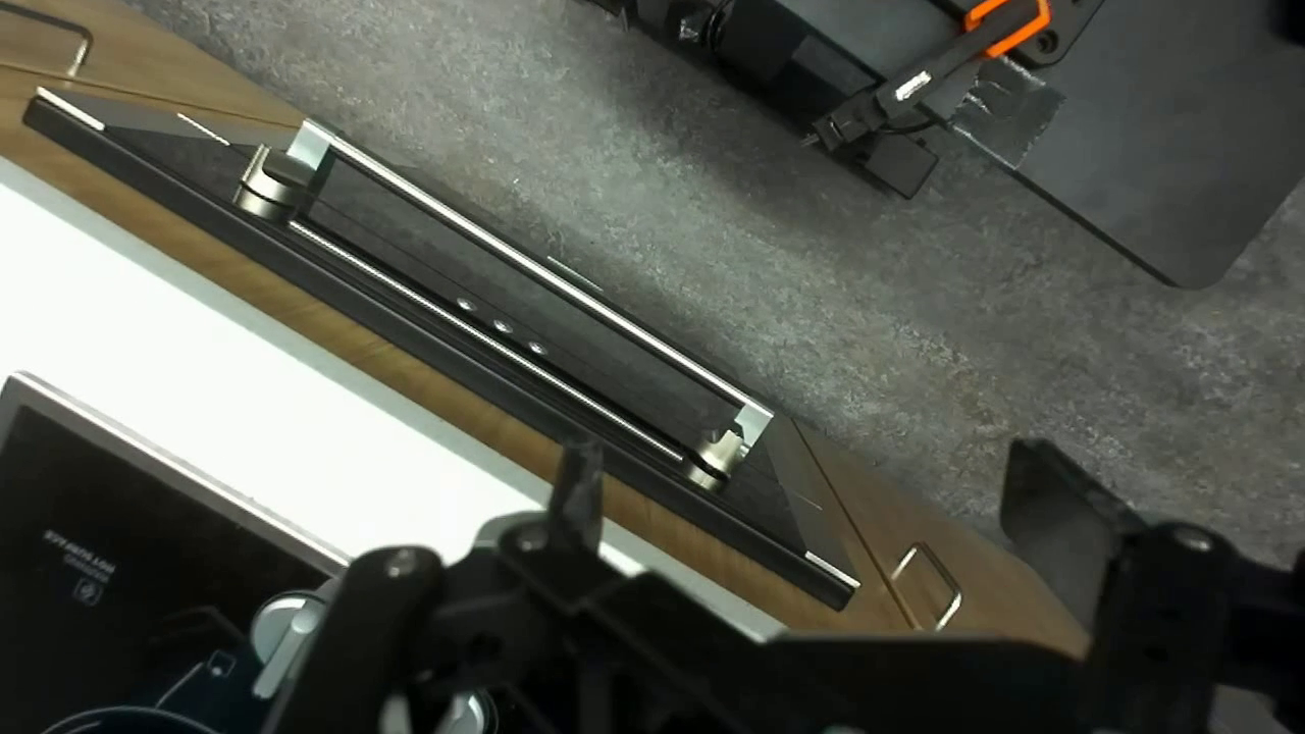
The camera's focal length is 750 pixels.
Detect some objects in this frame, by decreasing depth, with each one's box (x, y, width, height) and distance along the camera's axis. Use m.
- wooden cabinet: [0, 0, 303, 126]; 0.780 m
- wooden cabinet: [799, 427, 288, 227]; 0.632 m
- black glass cooktop: [0, 376, 340, 358]; 0.345 m

